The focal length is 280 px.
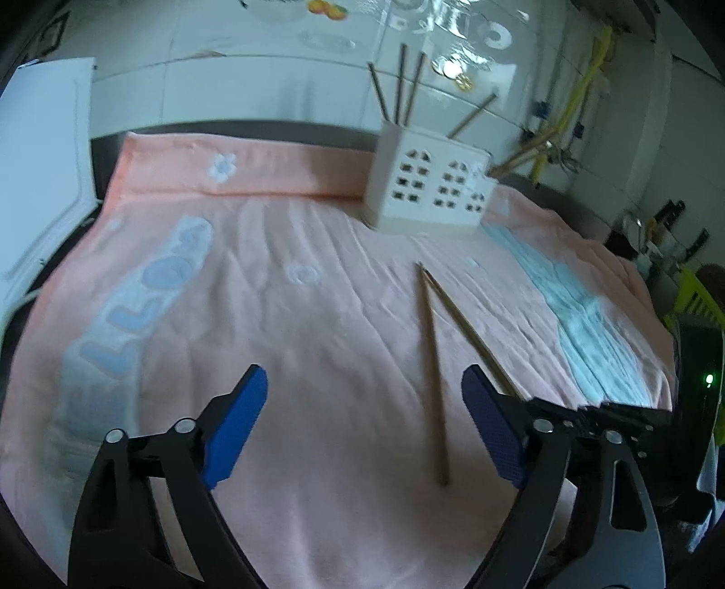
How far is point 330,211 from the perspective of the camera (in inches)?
14.98

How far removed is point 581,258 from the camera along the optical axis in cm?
50.1

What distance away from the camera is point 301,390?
16.6 cm

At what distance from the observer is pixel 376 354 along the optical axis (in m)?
0.203

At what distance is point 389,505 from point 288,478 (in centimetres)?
5.6

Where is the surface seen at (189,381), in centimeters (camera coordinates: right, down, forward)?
(-11.2, 5.7, 14.6)

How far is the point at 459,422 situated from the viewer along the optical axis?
16.9 centimetres

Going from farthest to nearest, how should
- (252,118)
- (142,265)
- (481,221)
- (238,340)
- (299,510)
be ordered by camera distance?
1. (481,221)
2. (252,118)
3. (142,265)
4. (238,340)
5. (299,510)

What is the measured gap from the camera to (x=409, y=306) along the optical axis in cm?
25.5

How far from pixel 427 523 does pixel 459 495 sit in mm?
27

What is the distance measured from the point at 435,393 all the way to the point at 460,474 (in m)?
0.063

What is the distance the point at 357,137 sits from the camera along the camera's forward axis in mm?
398

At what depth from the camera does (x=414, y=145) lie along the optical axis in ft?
0.981

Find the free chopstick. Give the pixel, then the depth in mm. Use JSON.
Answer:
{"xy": [433, 362], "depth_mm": 208}

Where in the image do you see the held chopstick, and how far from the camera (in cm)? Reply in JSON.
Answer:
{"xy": [471, 335], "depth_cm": 24.2}

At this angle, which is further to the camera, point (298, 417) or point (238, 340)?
point (238, 340)

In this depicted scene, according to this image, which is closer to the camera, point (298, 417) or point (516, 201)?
point (298, 417)

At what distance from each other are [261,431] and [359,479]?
61 mm

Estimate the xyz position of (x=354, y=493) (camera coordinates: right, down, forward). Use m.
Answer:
(-0.006, 0.107, 0.121)
